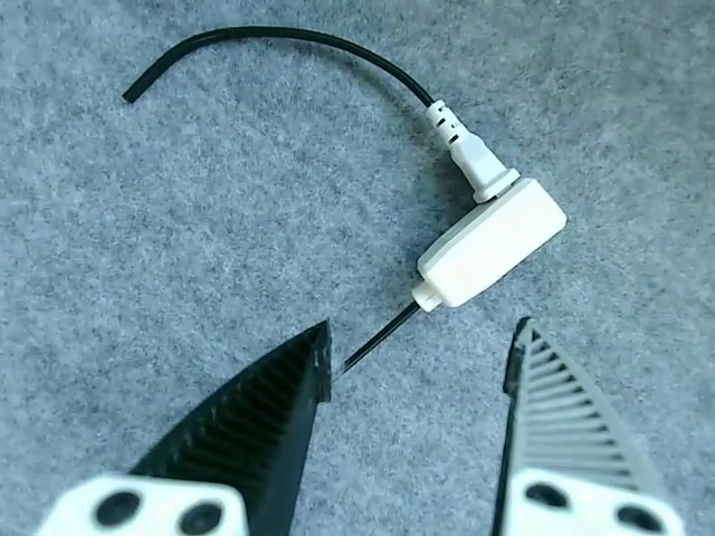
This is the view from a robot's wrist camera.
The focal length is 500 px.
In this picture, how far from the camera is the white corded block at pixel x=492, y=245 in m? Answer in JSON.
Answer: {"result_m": 0.167}
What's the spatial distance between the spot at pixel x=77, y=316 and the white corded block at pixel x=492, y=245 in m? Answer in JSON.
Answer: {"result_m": 0.165}
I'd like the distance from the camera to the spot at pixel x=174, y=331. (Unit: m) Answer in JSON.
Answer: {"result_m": 0.205}
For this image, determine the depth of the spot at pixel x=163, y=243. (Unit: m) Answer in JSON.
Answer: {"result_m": 0.201}
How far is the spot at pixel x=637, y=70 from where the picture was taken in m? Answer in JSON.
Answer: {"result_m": 0.187}
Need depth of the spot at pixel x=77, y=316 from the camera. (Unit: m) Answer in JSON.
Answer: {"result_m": 0.205}
